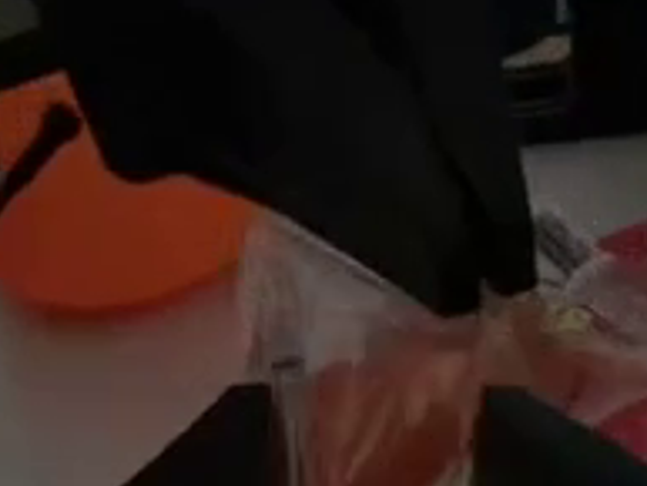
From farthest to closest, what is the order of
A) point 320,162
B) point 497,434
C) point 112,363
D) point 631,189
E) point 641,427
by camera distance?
1. point 631,189
2. point 112,363
3. point 641,427
4. point 320,162
5. point 497,434

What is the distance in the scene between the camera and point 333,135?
0.113m

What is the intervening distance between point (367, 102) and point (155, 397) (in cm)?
34.7

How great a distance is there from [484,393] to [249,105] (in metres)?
0.046

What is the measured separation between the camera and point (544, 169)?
56.2 centimetres

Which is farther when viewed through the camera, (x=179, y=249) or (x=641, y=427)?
(x=179, y=249)

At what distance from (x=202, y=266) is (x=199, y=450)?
414 millimetres

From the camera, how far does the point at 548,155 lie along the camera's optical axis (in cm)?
57.3

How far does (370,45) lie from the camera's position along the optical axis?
0.389 ft

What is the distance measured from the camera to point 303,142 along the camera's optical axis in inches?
4.72

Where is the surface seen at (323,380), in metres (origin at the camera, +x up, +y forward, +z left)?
(-0.015, 0.116, 0.000)

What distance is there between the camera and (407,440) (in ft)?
0.370

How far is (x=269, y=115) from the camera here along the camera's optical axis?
124 mm

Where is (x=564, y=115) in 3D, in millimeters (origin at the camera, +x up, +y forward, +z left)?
(67, 585, -127)

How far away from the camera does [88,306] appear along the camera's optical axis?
0.499 m

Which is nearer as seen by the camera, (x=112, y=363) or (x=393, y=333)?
(x=393, y=333)

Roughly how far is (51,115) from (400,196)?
33.9 centimetres

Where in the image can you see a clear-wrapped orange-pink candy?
[370, 423]
